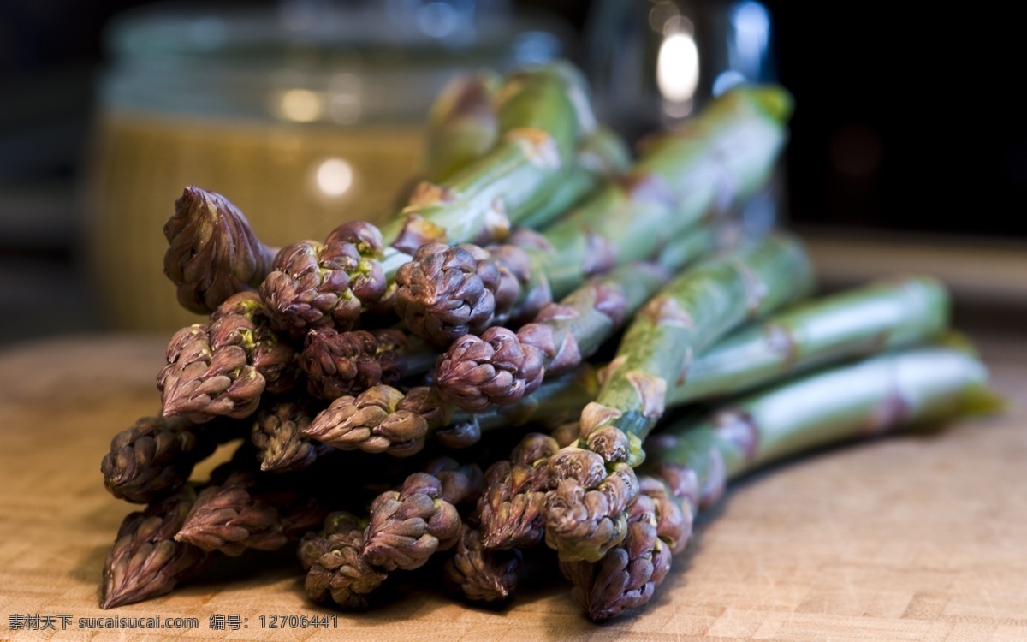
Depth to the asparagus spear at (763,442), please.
Roughly 358 mm

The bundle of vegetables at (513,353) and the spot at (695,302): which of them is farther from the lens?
The spot at (695,302)

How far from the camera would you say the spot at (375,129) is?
Roughly 459 mm

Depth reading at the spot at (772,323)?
Roughly 365 mm

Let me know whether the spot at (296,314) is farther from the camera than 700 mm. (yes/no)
No

